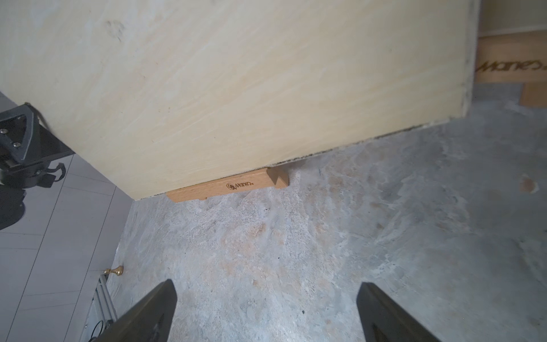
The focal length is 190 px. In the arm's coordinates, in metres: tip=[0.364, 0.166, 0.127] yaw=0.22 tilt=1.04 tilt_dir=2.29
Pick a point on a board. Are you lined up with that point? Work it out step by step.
Board: at (187, 93)
Where the gripper would land, going straight down: (345, 279)
Offset right in the picture ≈ -0.057 m
Offset up in the picture ≈ 0.131 m
Picture right, in the arm's axes = (cos(yaw), sin(yaw)) = (cos(0.22), sin(0.22)) = (0.976, 0.218)
Picture up, in the arm's axes = (-sin(yaw), cos(yaw)) = (-0.218, 0.976)
Move = offset right × picture right + offset up × picture up = -0.057 × (0.976, 0.218) + 0.131 × (-0.218, 0.976) = (-0.084, 0.115) m
Target = tip + move = (0.364, 0.166) + (-0.084, 0.115) = (0.280, 0.281) m
Length of the move = √((-0.084)² + 0.115²) = 0.142 m
Lined up (within 0.02 m)? 0.142 ≥ 0.02, so no
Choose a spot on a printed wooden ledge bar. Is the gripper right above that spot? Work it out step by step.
Printed wooden ledge bar: at (266, 177)
Where the gripper would land, going straight down: (345, 279)
Offset right in the picture ≈ -0.048 m
Offset up in the picture ≈ 0.089 m
Picture right, in the arm's axes = (cos(yaw), sin(yaw)) = (cos(0.22), sin(0.22)) = (0.976, 0.218)
Picture up, in the arm's axes = (-sin(yaw), cos(yaw)) = (-0.218, 0.976)
Move = offset right × picture right + offset up × picture up = -0.048 × (0.976, 0.218) + 0.089 × (-0.218, 0.976) = (-0.066, 0.076) m
Target = tip + move = (0.364, 0.166) + (-0.066, 0.076) = (0.298, 0.242) m
Length of the move = √((-0.066)² + 0.076²) = 0.101 m
Lined up (within 0.02 m)? 0.101 ≥ 0.02, so no
